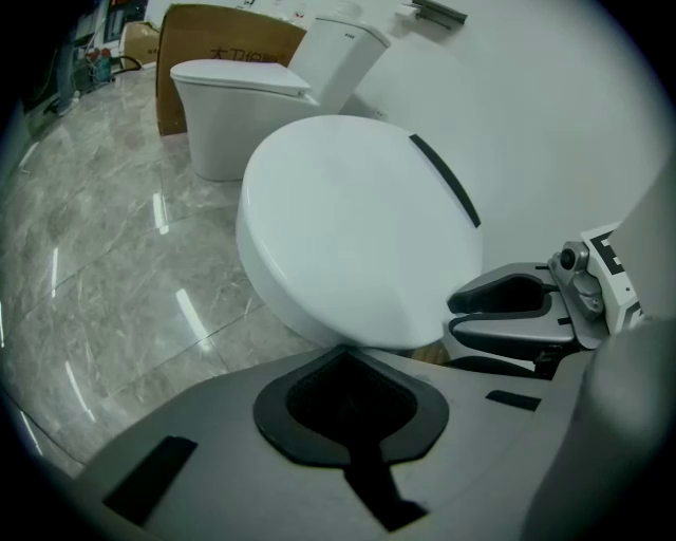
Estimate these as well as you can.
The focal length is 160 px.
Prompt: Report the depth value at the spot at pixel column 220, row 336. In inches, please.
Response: Roughly 14.2 in from the viewpoint.

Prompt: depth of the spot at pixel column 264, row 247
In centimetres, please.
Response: Estimated at 10.0 cm.

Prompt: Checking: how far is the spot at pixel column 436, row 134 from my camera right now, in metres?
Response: It's 0.432 m away.

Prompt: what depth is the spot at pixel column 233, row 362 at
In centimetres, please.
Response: I'd estimate 35.5 cm.

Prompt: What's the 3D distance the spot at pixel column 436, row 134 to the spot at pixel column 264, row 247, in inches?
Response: approx 28.1 in

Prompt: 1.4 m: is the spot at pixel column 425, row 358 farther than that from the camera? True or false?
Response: False.

